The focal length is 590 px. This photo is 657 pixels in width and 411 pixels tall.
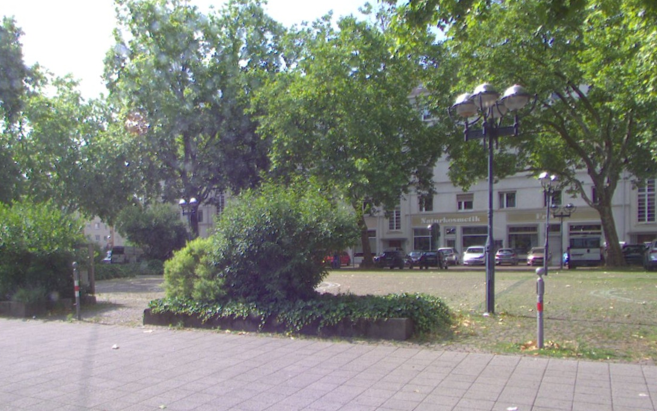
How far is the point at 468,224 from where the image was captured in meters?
60.4

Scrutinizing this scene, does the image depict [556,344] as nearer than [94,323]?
Yes

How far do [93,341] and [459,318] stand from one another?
589 centimetres

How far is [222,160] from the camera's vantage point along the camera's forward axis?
146 ft

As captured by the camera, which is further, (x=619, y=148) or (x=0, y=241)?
(x=619, y=148)

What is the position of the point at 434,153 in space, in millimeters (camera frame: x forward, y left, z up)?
(44220, -7359, 3514)

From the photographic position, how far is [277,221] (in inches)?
381

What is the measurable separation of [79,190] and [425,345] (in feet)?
171

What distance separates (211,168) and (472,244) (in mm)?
34111

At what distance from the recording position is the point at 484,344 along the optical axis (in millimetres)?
8294

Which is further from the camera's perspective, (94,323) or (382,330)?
(94,323)

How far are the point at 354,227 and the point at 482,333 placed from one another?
242 centimetres

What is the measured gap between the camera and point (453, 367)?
690cm

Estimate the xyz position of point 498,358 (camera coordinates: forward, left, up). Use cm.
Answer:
(738, -203, -179)

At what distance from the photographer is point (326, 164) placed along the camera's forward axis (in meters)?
39.5

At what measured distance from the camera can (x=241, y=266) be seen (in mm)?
9692

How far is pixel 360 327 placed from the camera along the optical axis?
8660 millimetres

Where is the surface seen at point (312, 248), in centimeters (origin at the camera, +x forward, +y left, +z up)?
(931, 27, -65)

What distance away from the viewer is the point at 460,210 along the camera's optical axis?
6105 cm

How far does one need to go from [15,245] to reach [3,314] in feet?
4.84

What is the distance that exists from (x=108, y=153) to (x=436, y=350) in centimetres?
4173

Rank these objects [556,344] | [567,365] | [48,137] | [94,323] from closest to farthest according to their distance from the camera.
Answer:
[567,365], [556,344], [94,323], [48,137]

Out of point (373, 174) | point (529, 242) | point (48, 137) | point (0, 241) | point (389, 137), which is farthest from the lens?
point (529, 242)
